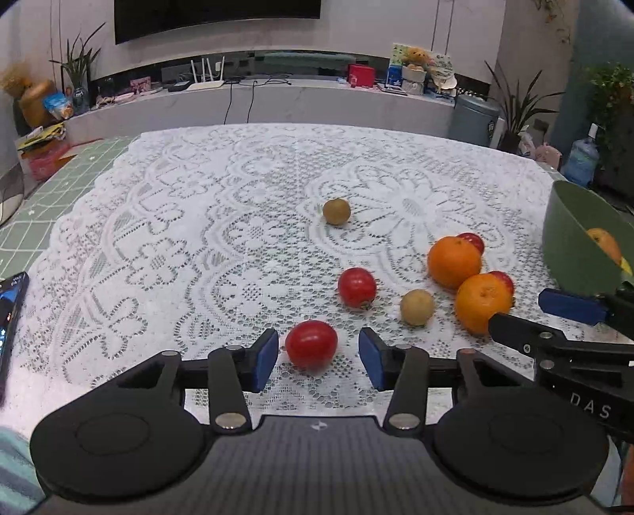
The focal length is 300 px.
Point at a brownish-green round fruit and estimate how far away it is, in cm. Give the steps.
Position in the image: (337, 212)
Endpoints: (323, 216), (350, 209)
Span in the image = √((350 − 323)² + (216 − 209)²) = 28 px
True span ≈ 2.8 cm
Distance from the camera = focal length × true span / span in the image = 300 × 2.8 / 28 = 30.0 cm
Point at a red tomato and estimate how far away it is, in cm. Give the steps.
Position in the image: (311, 345)
Endpoints: (310, 371), (312, 319)
Span in the image = √((312 − 310)² + (371 − 319)²) = 52 px
True span ≈ 3.2 cm
Distance from the camera = focal length × true span / span in the image = 300 × 3.2 / 52 = 18.5 cm
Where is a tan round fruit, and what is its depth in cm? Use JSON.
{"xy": [416, 307], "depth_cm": 20.0}
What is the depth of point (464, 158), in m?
0.48
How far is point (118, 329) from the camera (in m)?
0.19
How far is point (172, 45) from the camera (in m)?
1.24
